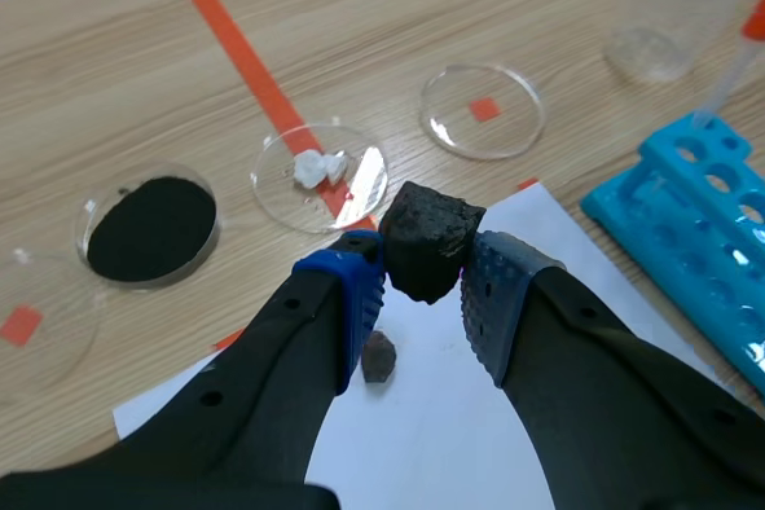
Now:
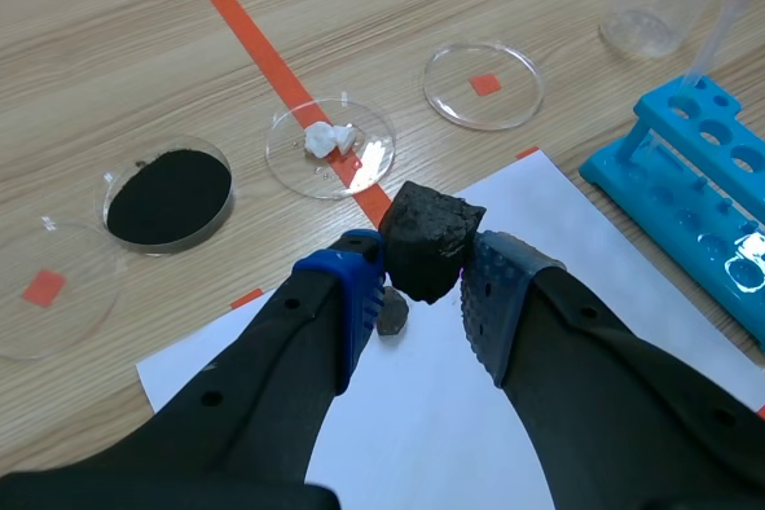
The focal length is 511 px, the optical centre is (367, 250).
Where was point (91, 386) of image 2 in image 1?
[65, 433]
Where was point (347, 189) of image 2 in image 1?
[337, 223]
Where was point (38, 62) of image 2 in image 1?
[21, 80]
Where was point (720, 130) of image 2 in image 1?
[727, 173]
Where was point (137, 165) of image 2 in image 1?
[120, 193]
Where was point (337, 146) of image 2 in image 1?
[327, 177]
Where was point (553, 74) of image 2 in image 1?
[555, 98]
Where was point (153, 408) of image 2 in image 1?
hidden
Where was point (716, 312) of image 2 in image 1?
[719, 362]
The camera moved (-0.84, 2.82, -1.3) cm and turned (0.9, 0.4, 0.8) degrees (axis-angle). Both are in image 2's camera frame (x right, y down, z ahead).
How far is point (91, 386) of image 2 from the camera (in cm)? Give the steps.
In image 1: (65, 433)
Lens distortion: small
Without the rotation = (65, 433) rotated by (-0.9, -0.4, -0.8) degrees = (61, 447)
Shift in y = 447 - 386 = 61 px
Pixels from centre = 447 - 250 = 197 px
Depth = (focal length * move down - pixels from centre * move ahead) / shift = (511 * 2.82 - 197 * (-1.3)) / 61 = (1441.02 - (-256.1)) / 61 = 1697.12 / 61 = 27.8 cm
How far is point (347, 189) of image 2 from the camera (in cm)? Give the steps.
In image 1: (337, 223)
Lens distortion: small
Without the rotation = (337, 223) rotated by (-0.9, -0.4, -0.8) degrees = (333, 231)
Shift in y = 231 - 189 = 42 px
Pixels from centre = 231 - 250 = -19 px
Depth = (focal length * move down - pixels from centre * move ahead) / shift = (511 * 2.82 - (-19) * (-1.3)) / 42 = (1441.02 - 24.7) / 42 = 1416.32 / 42 = 33.7 cm
